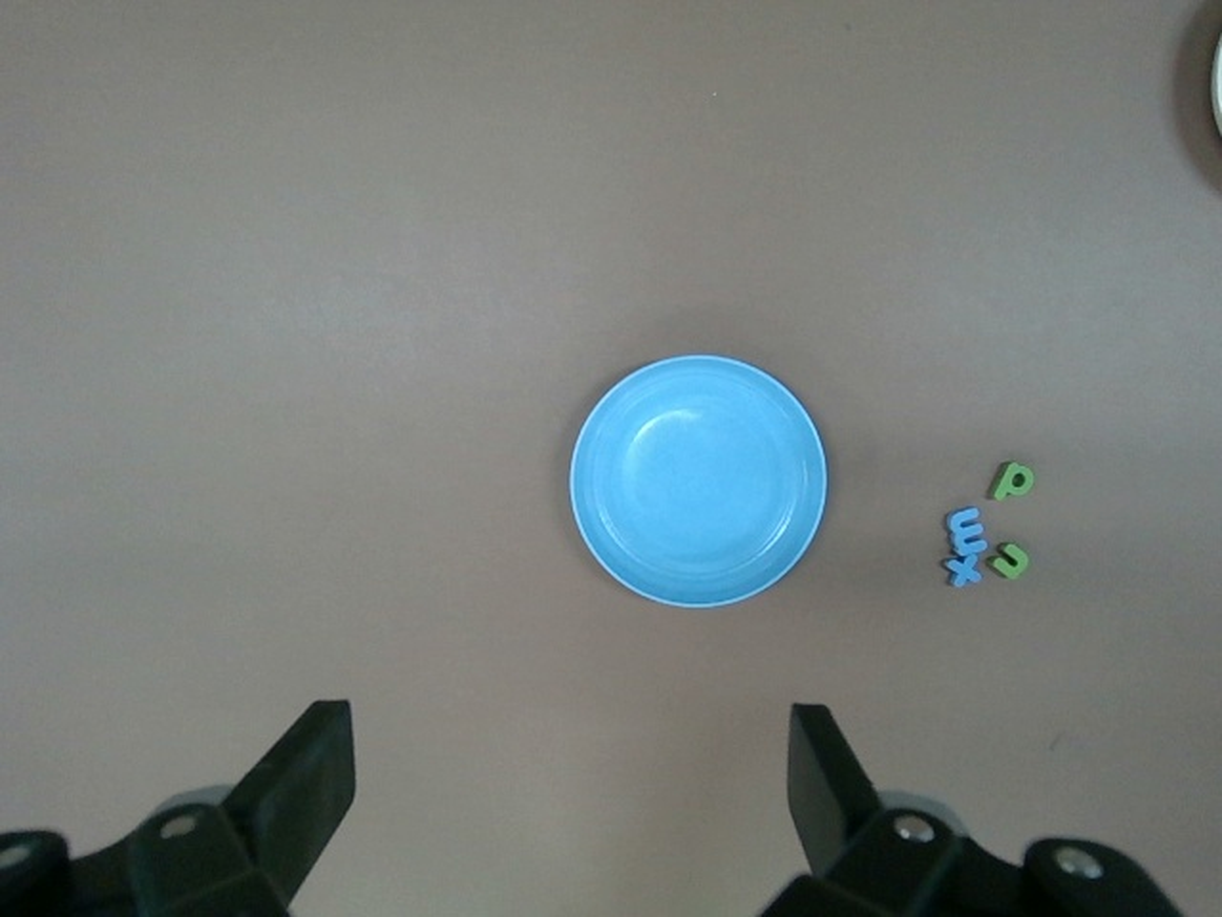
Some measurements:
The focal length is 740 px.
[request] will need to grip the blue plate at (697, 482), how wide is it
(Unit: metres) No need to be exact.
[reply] About 0.20 metres, judging by the image.
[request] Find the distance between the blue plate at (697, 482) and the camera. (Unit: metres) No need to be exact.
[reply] Around 0.60 metres.
